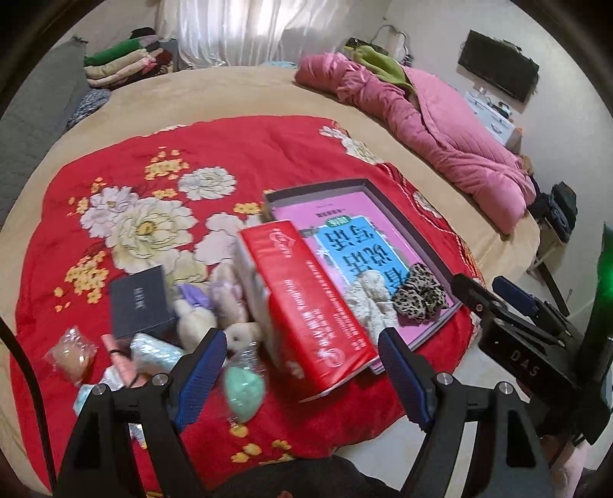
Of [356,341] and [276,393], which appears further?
[276,393]

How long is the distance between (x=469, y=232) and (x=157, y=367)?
65.9 centimetres

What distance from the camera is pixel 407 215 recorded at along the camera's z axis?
0.436 metres

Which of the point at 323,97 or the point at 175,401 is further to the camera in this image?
the point at 323,97

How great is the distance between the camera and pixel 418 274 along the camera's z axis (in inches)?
12.58

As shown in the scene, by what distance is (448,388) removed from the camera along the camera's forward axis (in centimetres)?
6.5

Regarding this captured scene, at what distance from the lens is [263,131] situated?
0.526m

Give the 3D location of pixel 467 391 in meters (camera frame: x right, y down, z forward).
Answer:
(0.059, 0.045, 0.062)

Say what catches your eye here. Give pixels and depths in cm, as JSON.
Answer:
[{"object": "shallow box", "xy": [386, 253], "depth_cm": 37.2}, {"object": "red box", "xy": [306, 302], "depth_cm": 20.7}]

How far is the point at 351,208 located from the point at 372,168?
158 millimetres

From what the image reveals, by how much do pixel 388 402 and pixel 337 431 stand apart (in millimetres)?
76

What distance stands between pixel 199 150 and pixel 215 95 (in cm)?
51.8

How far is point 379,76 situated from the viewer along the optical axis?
29.54 inches

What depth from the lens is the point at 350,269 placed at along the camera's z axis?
339mm

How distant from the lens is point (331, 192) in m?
0.420

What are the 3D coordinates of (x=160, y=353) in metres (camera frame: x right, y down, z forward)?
(-0.133, 0.079, 0.178)

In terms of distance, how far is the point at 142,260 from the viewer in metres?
0.280

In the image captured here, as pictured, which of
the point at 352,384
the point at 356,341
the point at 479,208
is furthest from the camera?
the point at 479,208
